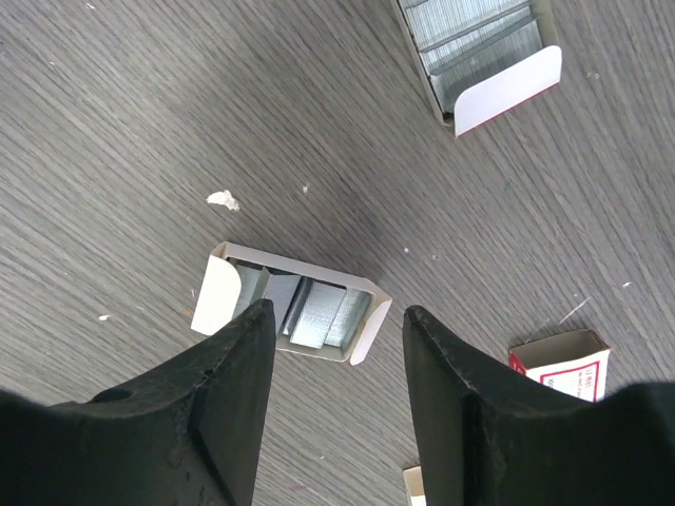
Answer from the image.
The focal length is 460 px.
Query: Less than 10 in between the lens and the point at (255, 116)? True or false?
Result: true
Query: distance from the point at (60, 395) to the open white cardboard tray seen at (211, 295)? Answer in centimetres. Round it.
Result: The distance is about 8 cm.
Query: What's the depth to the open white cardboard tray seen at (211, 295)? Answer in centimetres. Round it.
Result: It's roughly 15 cm from the lens.
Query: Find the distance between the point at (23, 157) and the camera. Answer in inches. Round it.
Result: It's roughly 5 in from the lens.
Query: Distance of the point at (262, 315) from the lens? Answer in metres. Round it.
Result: I'd say 0.13 m.
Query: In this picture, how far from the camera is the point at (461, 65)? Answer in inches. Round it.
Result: The point at (461, 65) sits about 5 in away.
